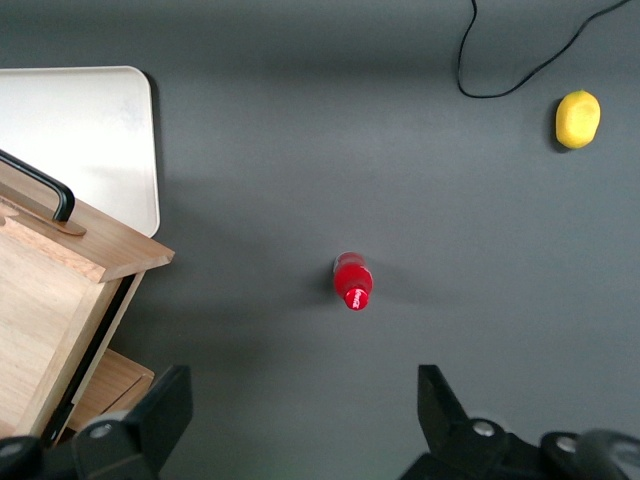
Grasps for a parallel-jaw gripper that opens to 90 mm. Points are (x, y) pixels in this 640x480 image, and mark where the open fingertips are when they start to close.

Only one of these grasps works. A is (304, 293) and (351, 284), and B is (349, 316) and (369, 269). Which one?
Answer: B

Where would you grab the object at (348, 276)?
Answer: [[331, 293], [377, 282]]

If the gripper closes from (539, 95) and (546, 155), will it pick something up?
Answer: No

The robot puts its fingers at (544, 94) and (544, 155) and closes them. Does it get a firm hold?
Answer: No

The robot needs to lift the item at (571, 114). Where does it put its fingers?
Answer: [[559, 94], [576, 150]]

